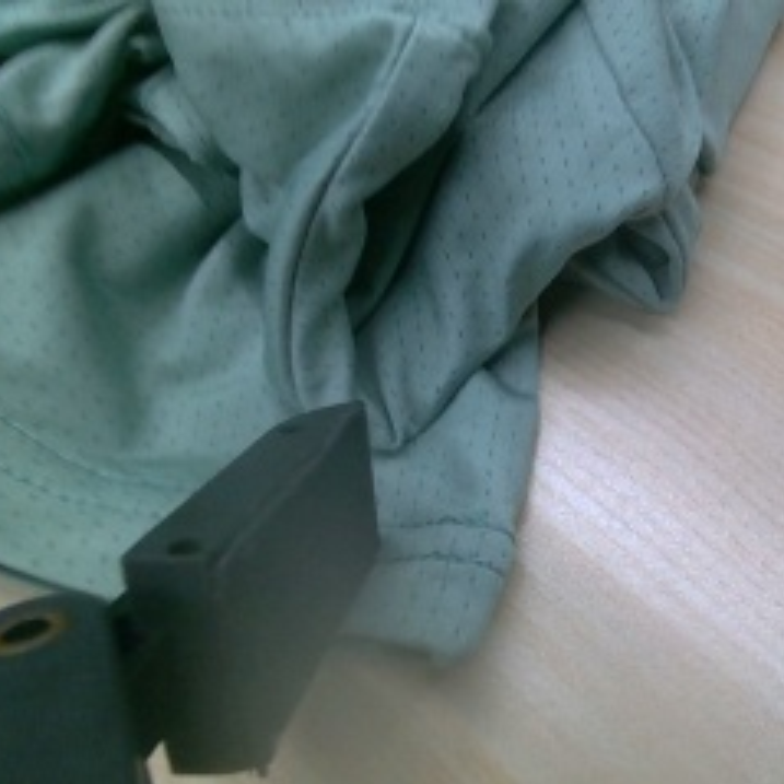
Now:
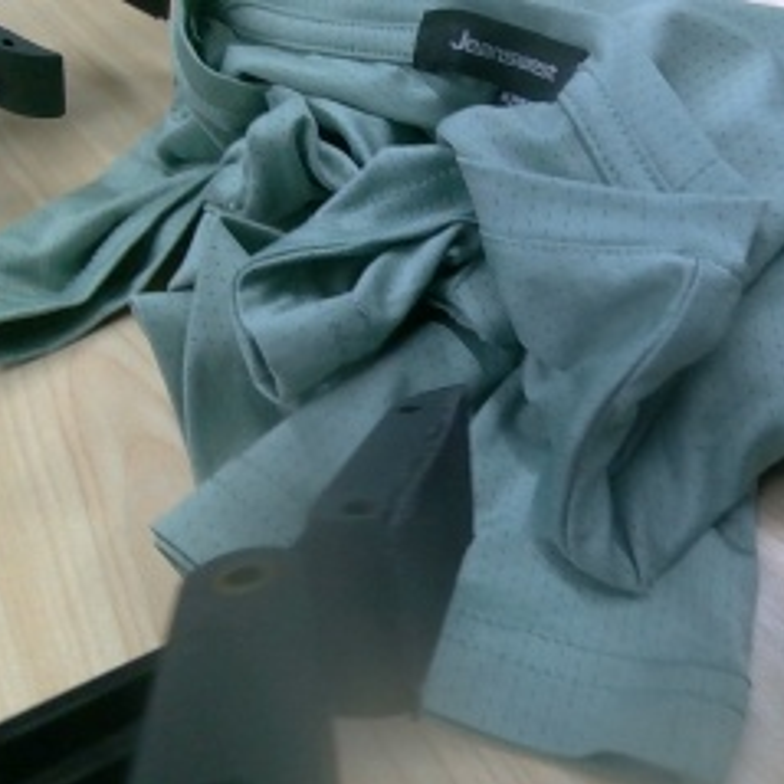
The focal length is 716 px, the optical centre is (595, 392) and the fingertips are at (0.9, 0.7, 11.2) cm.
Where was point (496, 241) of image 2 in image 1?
[166, 7]
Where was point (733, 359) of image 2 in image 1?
[487, 161]
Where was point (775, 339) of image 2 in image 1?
[535, 133]
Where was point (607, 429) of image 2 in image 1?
[325, 247]
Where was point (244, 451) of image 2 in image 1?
out of view
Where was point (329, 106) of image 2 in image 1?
out of view
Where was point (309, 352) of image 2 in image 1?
out of view
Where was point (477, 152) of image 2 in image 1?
out of view
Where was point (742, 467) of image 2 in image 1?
[508, 294]
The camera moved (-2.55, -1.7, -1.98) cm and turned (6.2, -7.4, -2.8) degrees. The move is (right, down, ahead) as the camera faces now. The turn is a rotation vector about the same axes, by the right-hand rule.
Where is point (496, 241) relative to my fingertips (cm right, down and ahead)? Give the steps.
Match in image 1: (166, 7)
Lens distortion: small
With the camera's turn undone = (166, 7) rotated by (-6.2, 7.4, 2.8) degrees = (315, 106)
Parallax in x = 315 - 496 = -181 px
Pixels from centre = 315 - 595 = -280 px
Depth = (focal length · move right - pixels from centre · move ahead) / parallax = (716 · (-2.55) - (-280) · (-1.98)) / (-181) = (-1825.8 - 554.4) / (-181) = -2380.2 / (-181) = 13.2 cm
Right of the camera = (x - centre x) · depth / focal length = (496 - 595) · 13.2 / 716 = -1.8 cm
Down from the camera = (y - centre y) · depth / focal length = (241 - 392) · 13.2 / 716 = -2.8 cm
From the fingertips = (right, down, depth) - fingertips = (-1.8, -2.8, 13.2) - (0.9, 0.7, 11.2) = (-2.7, -3.5, 2.0) cm
Is that point where the fingertips would close? no
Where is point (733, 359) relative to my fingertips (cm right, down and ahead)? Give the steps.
Match in image 1: (487, 161)
Lens distortion: small
With the camera's turn undone = (487, 161) rotated by (-6.2, 7.4, 2.8) degrees = (591, 243)
Parallax in x = 591 - 733 = -142 px
Pixels from centre = 591 - 595 = -4 px
Depth = (focal length · move right - pixels from centre · move ahead) / parallax = (716 · (-2.55) - (-4) · (-1.98)) / (-142) = (-1825.8 - 7.92) / (-142) = -1833.72 / (-142) = 12.9 cm
Right of the camera = (x - centre x) · depth / focal length = (733 - 595) · 12.9 / 716 = 2.5 cm
Down from the camera = (y - centre y) · depth / focal length = (359 - 392) · 12.9 / 716 = -0.6 cm
From the fingertips = (right, down, depth) - fingertips = (2.5, -0.6, 12.9) - (0.9, 0.7, 11.2) = (1.6, -1.3, 1.7) cm
Is that point where the fingertips would close? no
